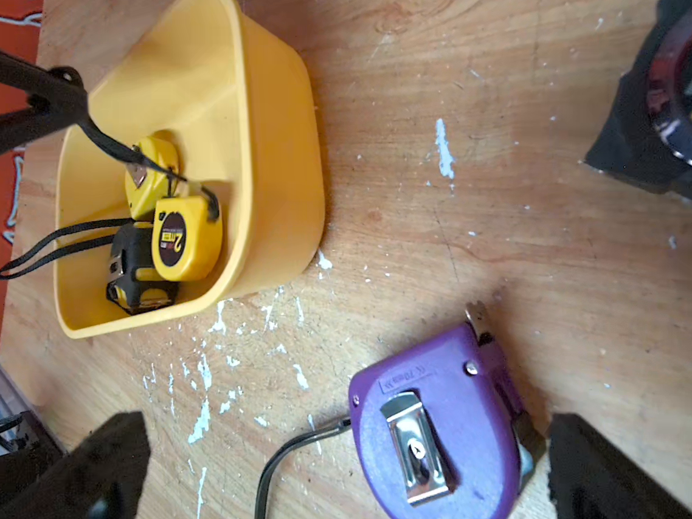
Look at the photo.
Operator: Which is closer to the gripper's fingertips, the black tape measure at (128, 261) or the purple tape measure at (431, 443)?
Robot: Closer one's the purple tape measure.
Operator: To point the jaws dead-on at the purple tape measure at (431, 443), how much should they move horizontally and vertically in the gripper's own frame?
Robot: Go 2.7 cm to the right and 5.0 cm down.
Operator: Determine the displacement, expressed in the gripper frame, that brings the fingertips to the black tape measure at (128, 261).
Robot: The TCP reaches the black tape measure at (128, 261) after a tool-frame translation of 16.6 cm to the left, 7.9 cm down and 18.6 cm forward.
